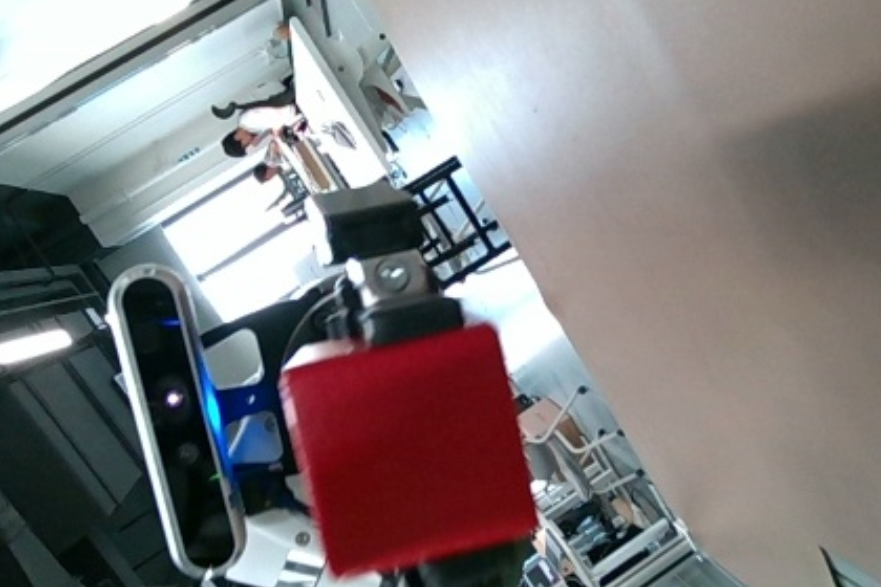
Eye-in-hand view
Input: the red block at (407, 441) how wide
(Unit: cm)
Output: My estimate is 7.2 cm.
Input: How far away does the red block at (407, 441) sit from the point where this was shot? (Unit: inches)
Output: I'd estimate 10.5 in.
